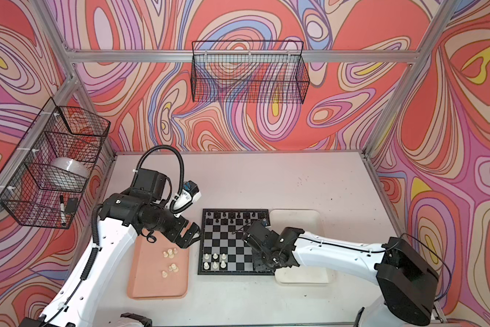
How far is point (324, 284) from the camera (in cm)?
85.7
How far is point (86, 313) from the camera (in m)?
0.403
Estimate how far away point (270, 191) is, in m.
1.100
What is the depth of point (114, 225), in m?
0.484
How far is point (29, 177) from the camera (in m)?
0.716
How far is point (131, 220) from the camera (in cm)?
48.8
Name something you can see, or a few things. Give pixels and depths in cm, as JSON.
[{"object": "white roll in basket", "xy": [61, 173], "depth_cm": 70.6}]
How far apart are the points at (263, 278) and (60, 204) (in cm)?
64.3
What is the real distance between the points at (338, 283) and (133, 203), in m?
0.709
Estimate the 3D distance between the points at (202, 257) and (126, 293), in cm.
25.1
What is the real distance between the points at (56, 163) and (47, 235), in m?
0.254
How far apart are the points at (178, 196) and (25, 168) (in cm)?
40.8
